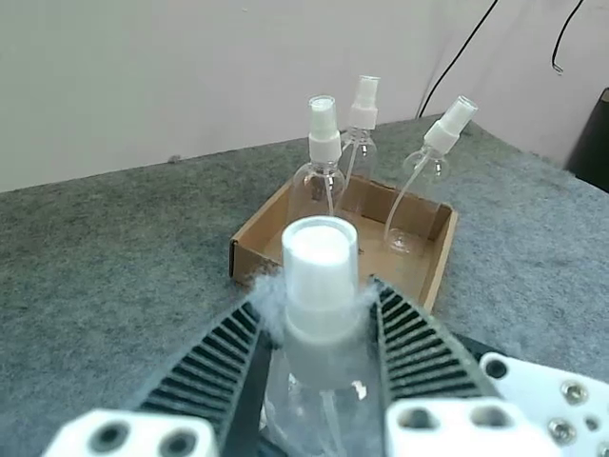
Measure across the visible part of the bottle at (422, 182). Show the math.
Actual span ≈ 14.1 cm
Edges: (396, 251), (452, 105)
Span in pixels = √((452 - 396)² + (251 - 105)²) = 156 px
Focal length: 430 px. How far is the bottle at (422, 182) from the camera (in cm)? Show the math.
Depth = focal length × actual span / span in pixels = 430 × 14.1 / 156 = 38.9 cm
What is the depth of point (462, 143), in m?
0.618
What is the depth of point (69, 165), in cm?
41.7
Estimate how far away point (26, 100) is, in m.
0.367
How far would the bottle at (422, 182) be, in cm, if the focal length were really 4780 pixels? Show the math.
Depth = focal length × actual span / span in pixels = 4780 × 14.1 / 156 = 432.0 cm
